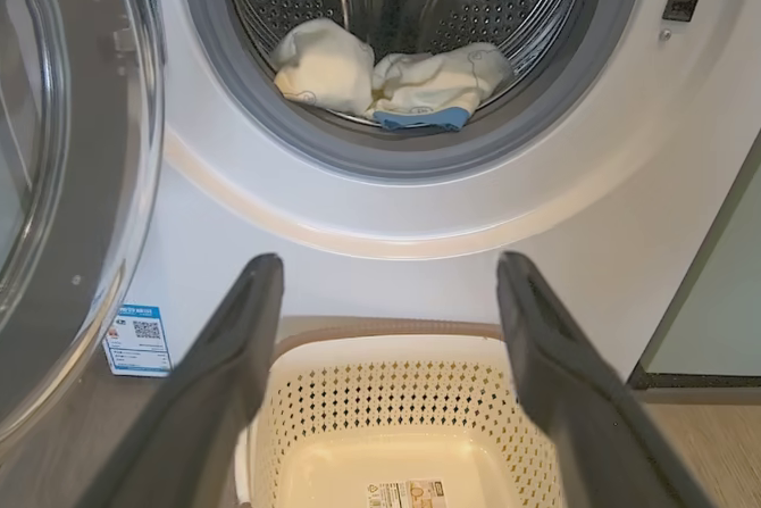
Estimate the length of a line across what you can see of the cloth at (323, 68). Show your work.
True size ~ 7.8 cm
Opposite edges: (315, 104), (335, 23)
Size in the image = sqrt((335 - 315)**2 + (104 - 23)**2) = 83 px
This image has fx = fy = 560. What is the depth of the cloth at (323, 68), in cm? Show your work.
Depth = focal length * true size / size in the image = 560 * 7.8 / 83 = 52.6 cm
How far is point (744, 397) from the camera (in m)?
0.726
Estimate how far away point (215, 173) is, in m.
0.493
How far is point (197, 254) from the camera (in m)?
0.538
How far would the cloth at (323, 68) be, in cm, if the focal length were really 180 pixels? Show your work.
Depth = focal length * true size / size in the image = 180 * 7.8 / 83 = 16.9 cm
